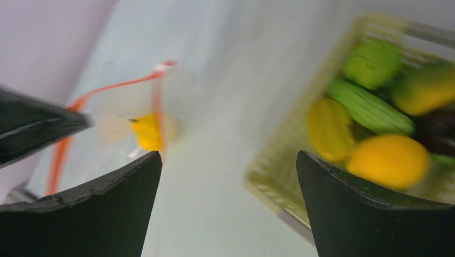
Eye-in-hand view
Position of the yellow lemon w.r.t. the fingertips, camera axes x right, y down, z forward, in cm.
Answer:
(19.0, 2.0, 12.1)
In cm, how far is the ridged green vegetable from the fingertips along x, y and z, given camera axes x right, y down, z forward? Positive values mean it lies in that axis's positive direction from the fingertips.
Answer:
(19.1, -4.7, 16.1)
